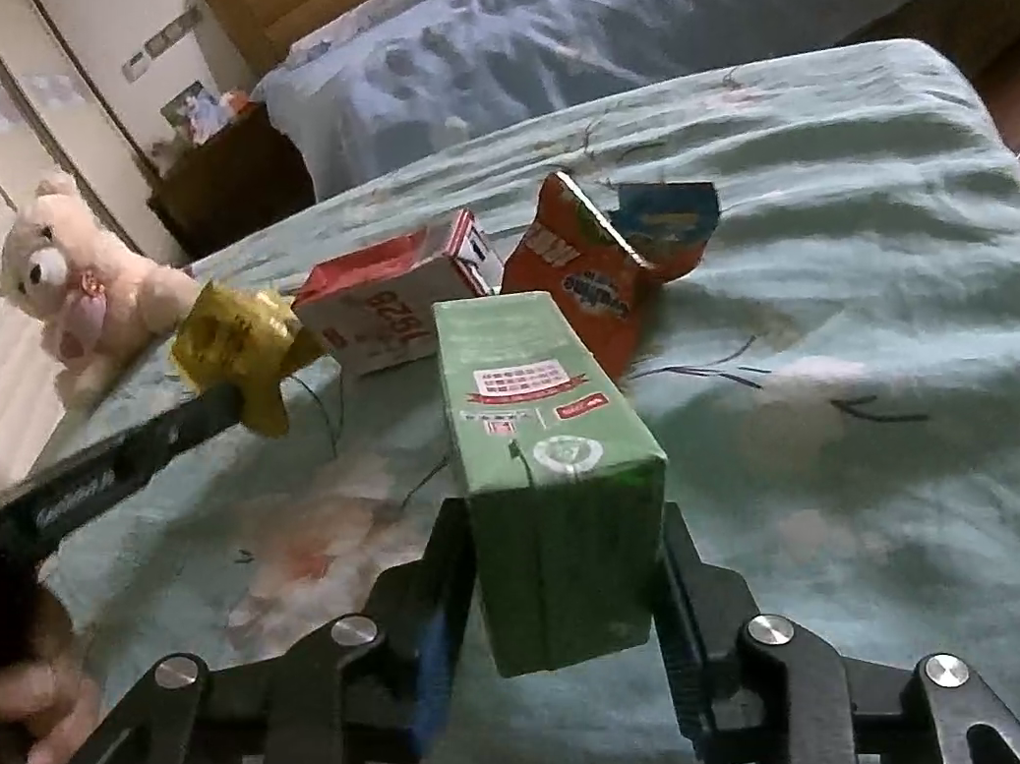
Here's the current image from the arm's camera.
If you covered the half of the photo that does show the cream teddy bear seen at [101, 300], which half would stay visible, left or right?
Right
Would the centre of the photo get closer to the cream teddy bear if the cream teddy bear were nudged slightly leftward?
No
